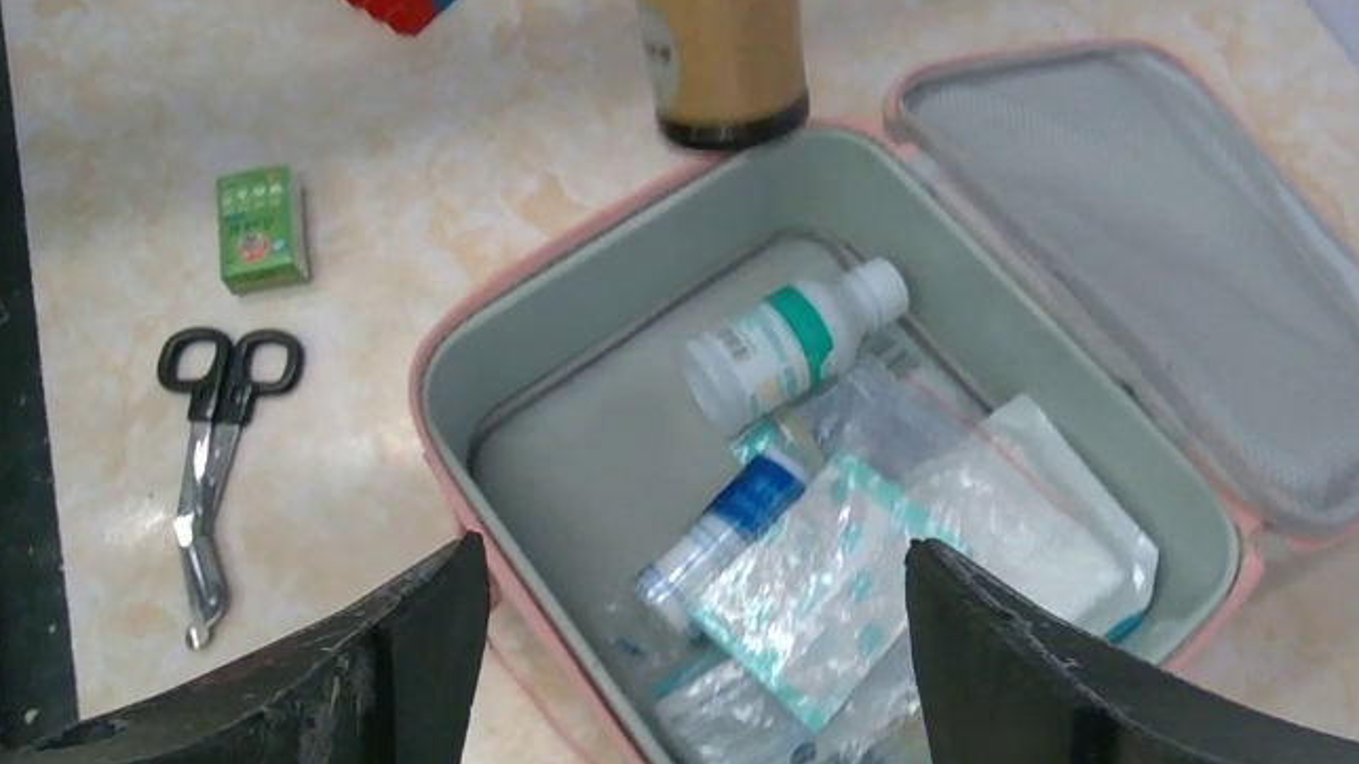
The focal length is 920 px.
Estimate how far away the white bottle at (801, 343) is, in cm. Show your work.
Real size ≈ 4.2 cm
Endpoints: (772, 293), (823, 381)
Apparent size = √((823 − 772)² + (381 − 293)²) = 102 px
Depth = focal length × real size ÷ apparent size = 920 × 4.2 ÷ 102 = 37.9 cm
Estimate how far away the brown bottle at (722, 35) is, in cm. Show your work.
Real size ≈ 4.0 cm
Endpoints: (645, 41), (801, 29)
Apparent size = √((801 − 645)² + (41 − 29)²) = 156 px
Depth = focal length × real size ÷ apparent size = 920 × 4.0 ÷ 156 = 23.6 cm
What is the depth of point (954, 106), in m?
0.405
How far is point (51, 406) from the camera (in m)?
0.404
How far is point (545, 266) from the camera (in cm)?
34.8
